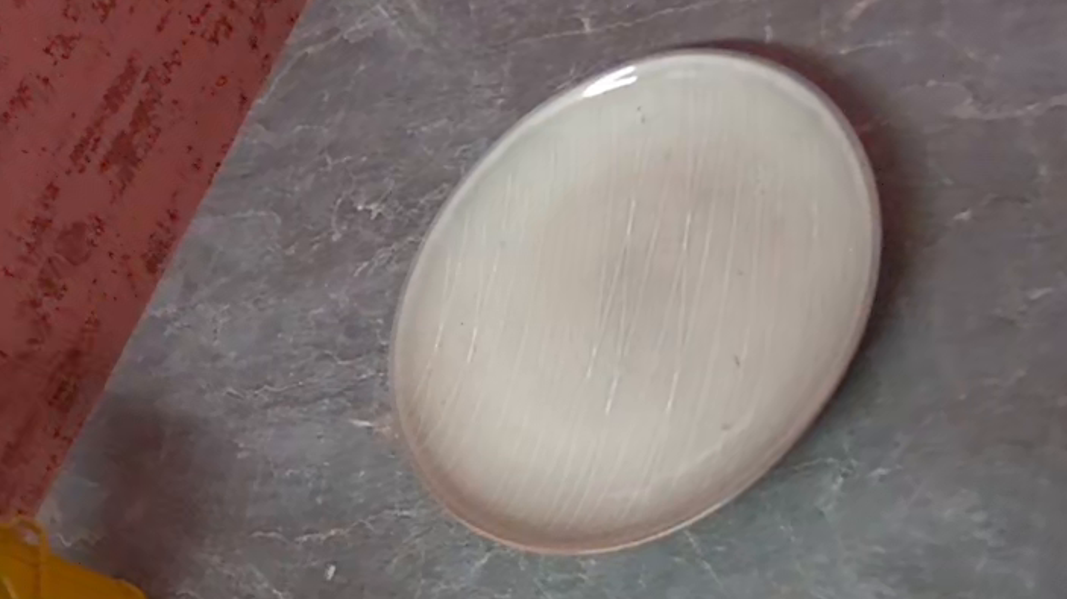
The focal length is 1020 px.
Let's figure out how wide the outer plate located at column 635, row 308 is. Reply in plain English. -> The outer plate located at column 635, row 308 is approximately 20.2 cm in width.
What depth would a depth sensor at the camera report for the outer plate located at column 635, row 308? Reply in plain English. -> The estimated depth of the outer plate located at column 635, row 308 from the camera is 40.0 cm.
